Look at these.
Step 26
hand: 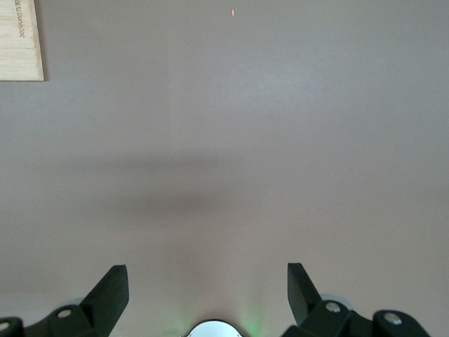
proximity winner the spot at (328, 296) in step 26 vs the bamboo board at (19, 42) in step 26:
the bamboo board at (19, 42) in step 26
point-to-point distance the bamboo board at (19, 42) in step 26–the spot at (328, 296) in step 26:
92.2 cm
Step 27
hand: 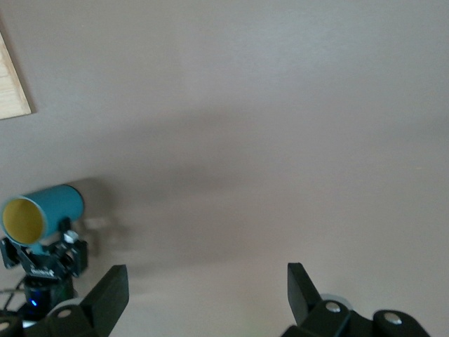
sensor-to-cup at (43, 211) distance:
41.3 cm
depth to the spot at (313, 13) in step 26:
56.1 cm
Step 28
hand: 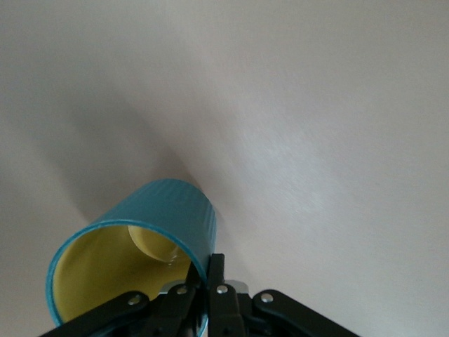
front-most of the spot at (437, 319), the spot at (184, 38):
the spot at (184, 38)
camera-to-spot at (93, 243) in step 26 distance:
67.1 cm
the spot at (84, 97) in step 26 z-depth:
60.0 cm
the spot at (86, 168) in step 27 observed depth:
49.8 cm
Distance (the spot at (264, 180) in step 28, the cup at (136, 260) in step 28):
12.3 cm
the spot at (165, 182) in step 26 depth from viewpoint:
63.8 cm
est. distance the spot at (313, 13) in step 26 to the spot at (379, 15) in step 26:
13.9 cm
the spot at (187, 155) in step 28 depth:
22.8 cm
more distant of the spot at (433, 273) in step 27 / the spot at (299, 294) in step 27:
the spot at (433, 273) in step 27
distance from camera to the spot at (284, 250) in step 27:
53.3 cm
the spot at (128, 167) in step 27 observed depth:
49.4 cm
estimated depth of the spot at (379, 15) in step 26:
56.0 cm
